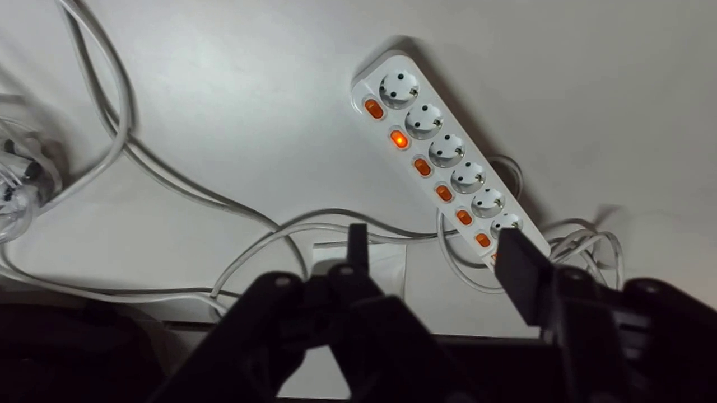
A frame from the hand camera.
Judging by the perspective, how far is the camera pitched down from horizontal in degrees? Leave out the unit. 59
